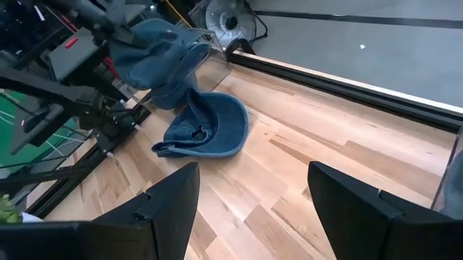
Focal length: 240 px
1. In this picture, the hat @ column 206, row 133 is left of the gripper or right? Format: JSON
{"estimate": "left"}
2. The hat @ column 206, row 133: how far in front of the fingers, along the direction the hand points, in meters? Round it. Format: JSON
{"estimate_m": 0.38}
